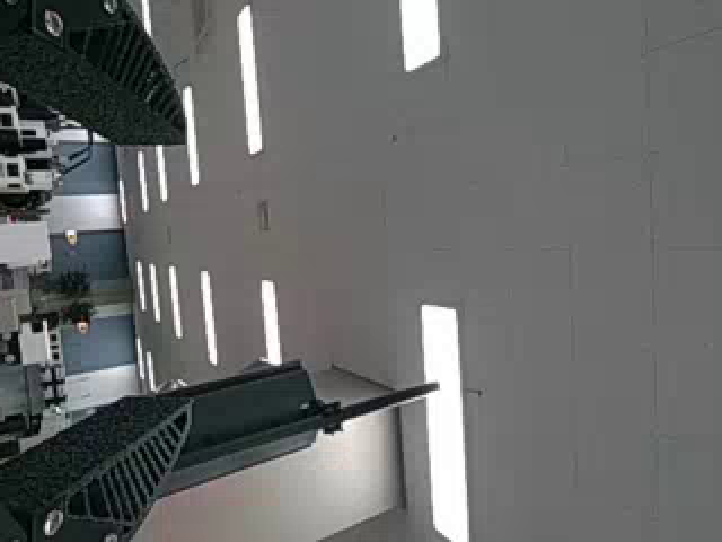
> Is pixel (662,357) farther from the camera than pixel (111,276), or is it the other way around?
Pixel (111,276)
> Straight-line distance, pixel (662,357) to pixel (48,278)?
50.6ft
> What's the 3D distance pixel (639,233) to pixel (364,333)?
6.2ft
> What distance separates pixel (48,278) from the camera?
44.6ft
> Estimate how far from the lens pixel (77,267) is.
46.1ft
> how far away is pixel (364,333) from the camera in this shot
10.3ft
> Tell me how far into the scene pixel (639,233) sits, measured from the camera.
5.0ft
